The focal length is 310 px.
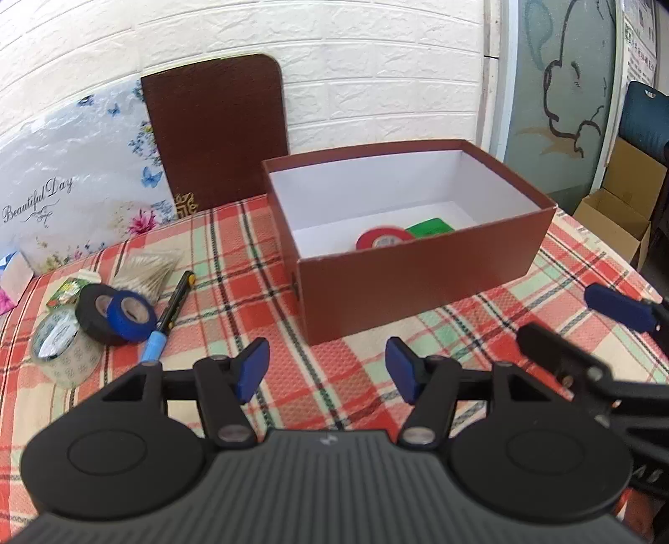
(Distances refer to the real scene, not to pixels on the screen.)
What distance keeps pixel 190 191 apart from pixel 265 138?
149 mm

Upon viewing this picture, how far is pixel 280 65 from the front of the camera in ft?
1.368

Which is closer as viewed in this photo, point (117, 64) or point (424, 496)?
point (424, 496)

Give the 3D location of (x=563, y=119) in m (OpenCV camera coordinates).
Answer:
(0.776, -0.497, 0.710)

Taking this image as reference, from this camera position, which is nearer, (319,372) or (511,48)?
(319,372)

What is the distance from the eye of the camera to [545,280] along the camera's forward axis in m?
0.323

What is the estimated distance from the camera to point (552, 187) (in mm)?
886

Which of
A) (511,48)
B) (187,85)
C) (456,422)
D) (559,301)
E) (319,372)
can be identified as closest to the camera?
(456,422)

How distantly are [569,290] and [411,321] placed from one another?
224mm

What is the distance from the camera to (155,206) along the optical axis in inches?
17.53

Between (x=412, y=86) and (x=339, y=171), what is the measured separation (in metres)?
0.328

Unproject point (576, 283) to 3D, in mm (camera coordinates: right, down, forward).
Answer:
(326, 16, 311)

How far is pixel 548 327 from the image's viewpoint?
0.267 metres

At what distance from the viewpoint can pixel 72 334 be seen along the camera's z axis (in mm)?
234

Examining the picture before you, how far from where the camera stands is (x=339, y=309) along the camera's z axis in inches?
10.00

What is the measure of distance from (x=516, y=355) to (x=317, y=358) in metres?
0.190

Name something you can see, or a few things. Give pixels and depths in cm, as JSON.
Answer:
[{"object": "brown box", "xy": [418, 289], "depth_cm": 26.9}, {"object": "tablecloth", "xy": [259, 289], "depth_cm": 33.9}]

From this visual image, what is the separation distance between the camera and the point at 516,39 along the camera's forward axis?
472 millimetres
